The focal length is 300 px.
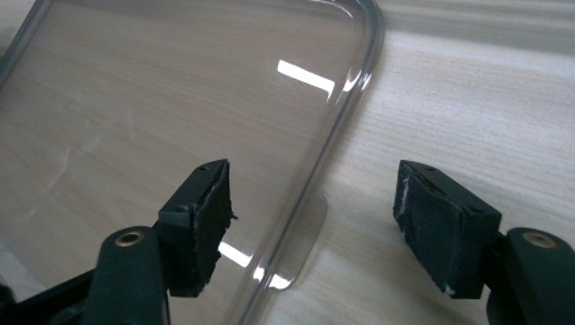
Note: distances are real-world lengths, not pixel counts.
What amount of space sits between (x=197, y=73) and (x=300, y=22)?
0.218ft

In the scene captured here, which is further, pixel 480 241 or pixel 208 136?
pixel 208 136

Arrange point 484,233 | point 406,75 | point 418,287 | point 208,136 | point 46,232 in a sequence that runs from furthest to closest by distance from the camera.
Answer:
point 46,232 > point 208,136 > point 406,75 > point 418,287 > point 484,233

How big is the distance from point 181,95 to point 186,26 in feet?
0.166

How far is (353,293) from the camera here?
0.366 ft

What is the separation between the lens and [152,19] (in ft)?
0.671

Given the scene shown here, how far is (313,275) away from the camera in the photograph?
0.119 m

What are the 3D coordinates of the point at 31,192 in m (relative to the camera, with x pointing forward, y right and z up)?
(0.203, -0.177, -0.021)

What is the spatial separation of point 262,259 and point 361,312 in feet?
0.148

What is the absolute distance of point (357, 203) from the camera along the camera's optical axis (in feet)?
0.393

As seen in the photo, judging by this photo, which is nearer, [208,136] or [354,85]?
[354,85]

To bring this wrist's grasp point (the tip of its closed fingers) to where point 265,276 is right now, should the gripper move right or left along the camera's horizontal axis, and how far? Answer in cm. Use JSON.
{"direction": "left", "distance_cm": 1.8}

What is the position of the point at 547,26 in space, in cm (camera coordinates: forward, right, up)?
(11.1, 9.8, 5.1)

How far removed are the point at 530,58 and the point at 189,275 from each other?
138 mm

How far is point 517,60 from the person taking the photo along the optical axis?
111 millimetres

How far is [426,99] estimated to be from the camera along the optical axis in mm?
120

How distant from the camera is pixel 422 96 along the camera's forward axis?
121 mm

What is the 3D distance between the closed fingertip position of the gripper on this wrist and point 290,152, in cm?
2.8

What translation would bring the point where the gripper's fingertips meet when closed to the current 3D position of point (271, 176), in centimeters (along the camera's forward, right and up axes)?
(2.5, -1.6, 0.0)

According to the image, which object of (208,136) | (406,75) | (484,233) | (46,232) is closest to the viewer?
(484,233)

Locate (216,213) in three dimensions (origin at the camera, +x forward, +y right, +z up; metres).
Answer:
(0.079, -0.019, -0.014)

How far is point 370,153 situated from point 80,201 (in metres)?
0.176

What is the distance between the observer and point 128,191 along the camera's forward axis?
169 millimetres

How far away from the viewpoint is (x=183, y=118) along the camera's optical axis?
168 mm

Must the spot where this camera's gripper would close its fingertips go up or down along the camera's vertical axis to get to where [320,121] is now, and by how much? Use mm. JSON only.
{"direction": "up", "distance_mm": 25}

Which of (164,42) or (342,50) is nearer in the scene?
(342,50)

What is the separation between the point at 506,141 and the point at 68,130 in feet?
0.836
